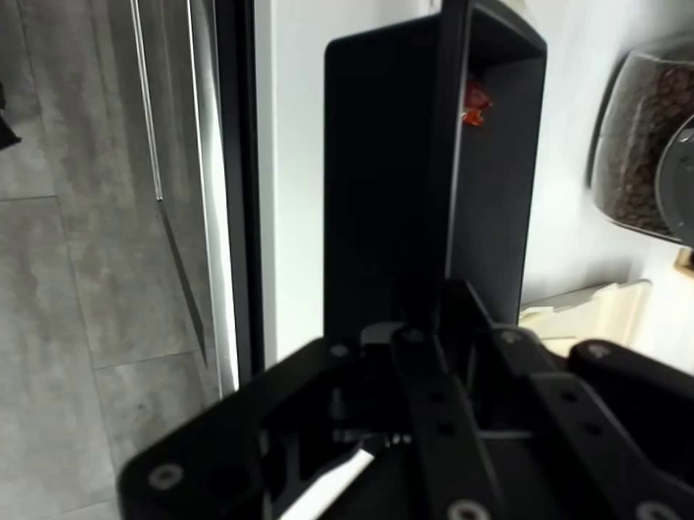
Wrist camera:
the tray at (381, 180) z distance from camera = 18.2 cm.
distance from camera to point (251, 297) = 46.8 cm.
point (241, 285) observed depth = 45.4 cm.
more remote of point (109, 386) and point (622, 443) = Point (109, 386).
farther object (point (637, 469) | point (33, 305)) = Point (33, 305).
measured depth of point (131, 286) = 128.0 cm.
